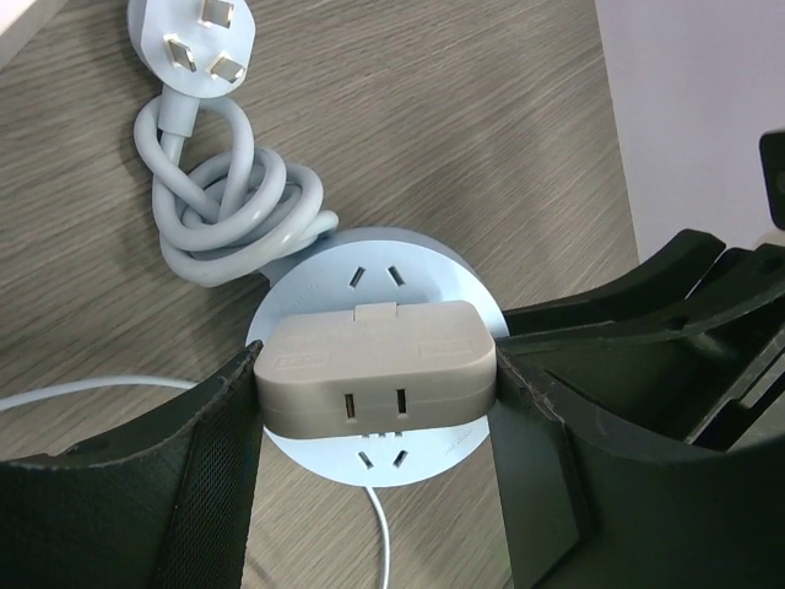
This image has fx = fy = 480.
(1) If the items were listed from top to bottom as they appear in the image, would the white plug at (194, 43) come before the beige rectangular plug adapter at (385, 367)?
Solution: yes
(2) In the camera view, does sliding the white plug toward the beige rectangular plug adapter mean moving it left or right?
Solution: right
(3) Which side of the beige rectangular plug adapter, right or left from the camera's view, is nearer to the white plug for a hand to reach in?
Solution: left
